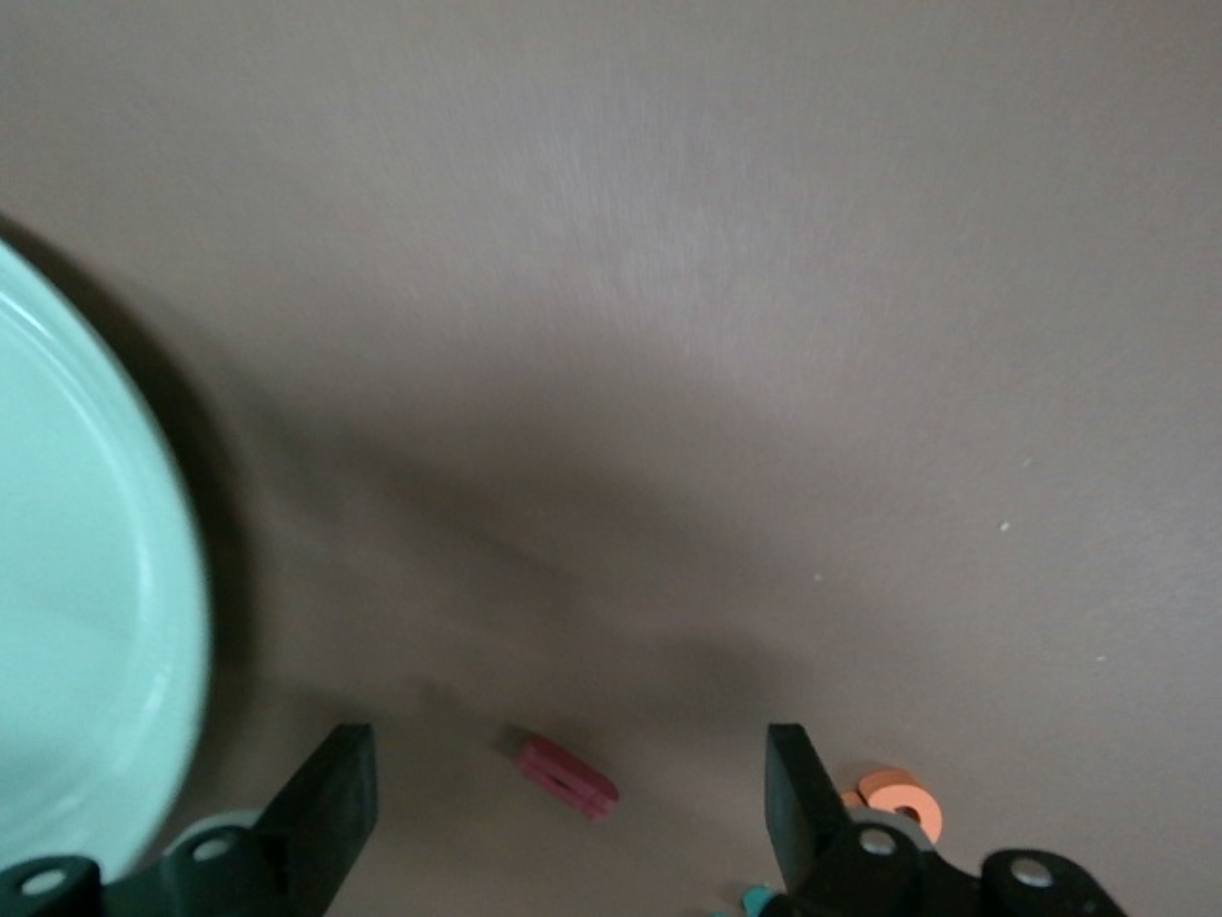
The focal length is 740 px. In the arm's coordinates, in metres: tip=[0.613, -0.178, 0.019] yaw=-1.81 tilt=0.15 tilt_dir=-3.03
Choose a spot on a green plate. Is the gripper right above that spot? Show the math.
Green plate: at (104, 597)
Where the gripper would land: (571, 682)
Error right in the picture ≈ -0.109 m
Error up in the picture ≈ 0.031 m
Picture right, in the arm's axes = (cos(yaw), sin(yaw)) = (cos(-1.81), sin(-1.81)) = (-0.237, -0.972)
Picture up, in the arm's axes = (-sin(yaw), cos(yaw)) = (0.972, -0.237)
Move = error right × picture right + error up × picture up = -0.109 × (-0.237, -0.972) + 0.031 × (0.972, -0.237) = (0.056, 0.099) m
Target = tip + move = (0.613, -0.178) + (0.056, 0.099) = (0.669, -0.079) m
Length of the move = √(0.056² + 0.099²) = 0.114 m
Lined up (within 0.02 m)? 0.114 ≥ 0.02, so no
